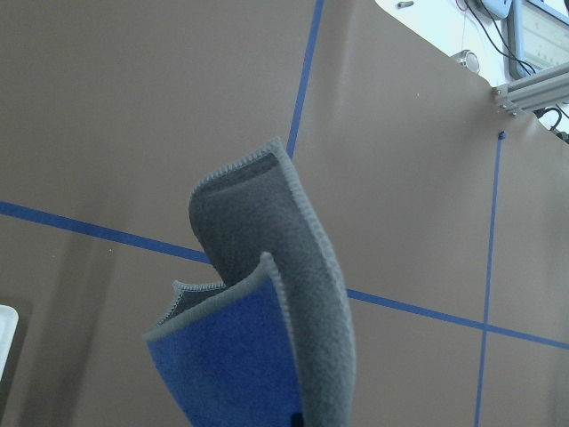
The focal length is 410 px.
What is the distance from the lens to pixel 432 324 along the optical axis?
579 mm

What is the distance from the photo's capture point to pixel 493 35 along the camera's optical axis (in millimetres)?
912

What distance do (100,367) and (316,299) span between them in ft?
1.00

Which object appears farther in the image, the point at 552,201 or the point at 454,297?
the point at 552,201

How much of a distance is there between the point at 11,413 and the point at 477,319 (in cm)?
59.8

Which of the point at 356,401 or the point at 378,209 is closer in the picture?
the point at 356,401

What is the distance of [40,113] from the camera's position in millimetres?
347

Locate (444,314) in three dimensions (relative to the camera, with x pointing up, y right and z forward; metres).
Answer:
(-0.142, 0.230, 0.594)

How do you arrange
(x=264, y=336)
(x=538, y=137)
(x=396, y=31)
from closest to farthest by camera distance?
1. (x=264, y=336)
2. (x=396, y=31)
3. (x=538, y=137)

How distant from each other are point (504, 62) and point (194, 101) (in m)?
0.81

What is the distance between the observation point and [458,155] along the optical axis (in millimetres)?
644

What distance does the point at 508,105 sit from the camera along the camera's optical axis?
70.2 centimetres

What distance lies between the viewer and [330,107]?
516 mm

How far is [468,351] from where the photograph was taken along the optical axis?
614 mm

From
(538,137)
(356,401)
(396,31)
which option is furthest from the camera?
(538,137)

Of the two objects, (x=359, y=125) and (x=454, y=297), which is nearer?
(x=359, y=125)

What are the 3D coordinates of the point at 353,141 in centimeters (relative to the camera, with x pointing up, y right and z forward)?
(9.5, 8.8, 53.1)

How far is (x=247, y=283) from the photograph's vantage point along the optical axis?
135mm

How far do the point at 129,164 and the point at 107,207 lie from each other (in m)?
0.04

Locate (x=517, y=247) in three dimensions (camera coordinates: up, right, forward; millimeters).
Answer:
(-55, 399, 709)

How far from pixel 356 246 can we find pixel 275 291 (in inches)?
15.78

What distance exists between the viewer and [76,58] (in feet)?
1.20

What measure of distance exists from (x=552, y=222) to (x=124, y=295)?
77.0 centimetres
